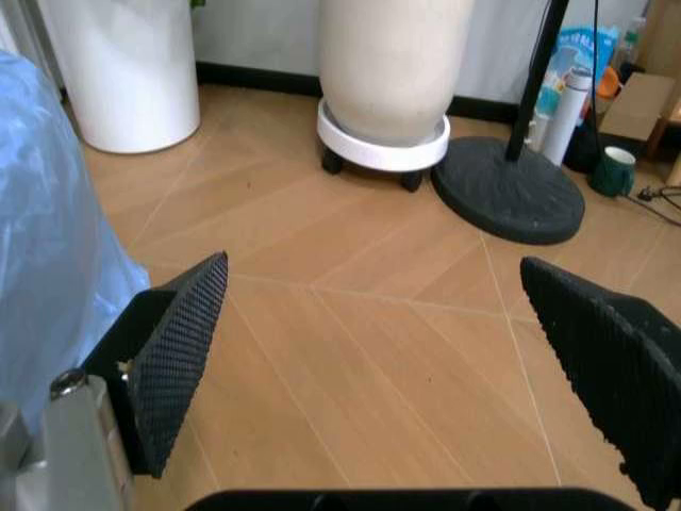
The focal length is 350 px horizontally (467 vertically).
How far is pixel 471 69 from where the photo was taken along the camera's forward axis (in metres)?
1.292

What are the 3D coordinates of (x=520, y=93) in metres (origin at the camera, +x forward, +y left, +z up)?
(1.314, -0.704, 0.473)

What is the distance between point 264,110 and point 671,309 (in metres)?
1.228

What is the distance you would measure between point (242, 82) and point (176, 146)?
44.2 centimetres

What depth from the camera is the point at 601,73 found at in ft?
3.608

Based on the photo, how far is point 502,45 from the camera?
124.5cm

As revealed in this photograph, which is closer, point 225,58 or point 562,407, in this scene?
point 562,407

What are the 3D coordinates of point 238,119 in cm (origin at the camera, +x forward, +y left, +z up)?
(119.0, 34.4, 35.7)

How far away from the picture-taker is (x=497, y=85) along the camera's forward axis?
1311 millimetres

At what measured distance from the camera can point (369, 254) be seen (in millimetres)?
795

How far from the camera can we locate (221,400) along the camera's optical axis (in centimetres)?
54.5

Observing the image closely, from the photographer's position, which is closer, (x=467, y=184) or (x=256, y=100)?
(x=467, y=184)

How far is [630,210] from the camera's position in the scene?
100.6 cm

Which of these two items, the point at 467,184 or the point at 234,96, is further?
the point at 234,96

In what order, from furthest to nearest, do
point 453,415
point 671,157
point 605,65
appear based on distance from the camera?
point 671,157, point 605,65, point 453,415

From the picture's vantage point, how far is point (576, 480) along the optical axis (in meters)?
0.505

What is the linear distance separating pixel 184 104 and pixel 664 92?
1407mm

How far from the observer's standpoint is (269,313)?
0.663m

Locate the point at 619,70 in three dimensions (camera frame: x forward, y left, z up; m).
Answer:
(1.152, -0.954, 0.473)

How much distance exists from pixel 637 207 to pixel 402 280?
0.820 m

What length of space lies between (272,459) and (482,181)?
0.764 m

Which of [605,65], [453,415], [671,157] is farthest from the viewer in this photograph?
[671,157]

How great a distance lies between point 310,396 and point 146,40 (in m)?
0.802
